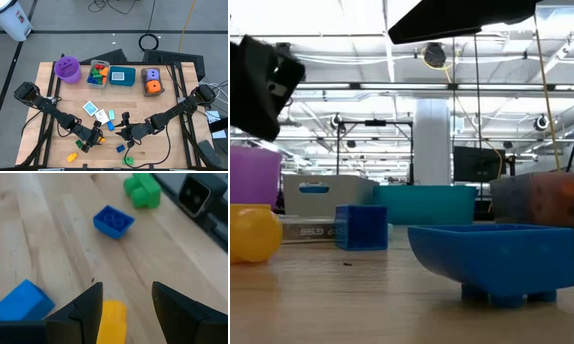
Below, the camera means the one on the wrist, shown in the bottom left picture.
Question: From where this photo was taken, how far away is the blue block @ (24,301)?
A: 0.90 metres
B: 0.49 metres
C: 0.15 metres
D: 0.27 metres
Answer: C

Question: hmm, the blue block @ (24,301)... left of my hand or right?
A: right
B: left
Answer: B

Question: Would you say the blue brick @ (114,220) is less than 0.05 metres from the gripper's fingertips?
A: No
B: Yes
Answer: A

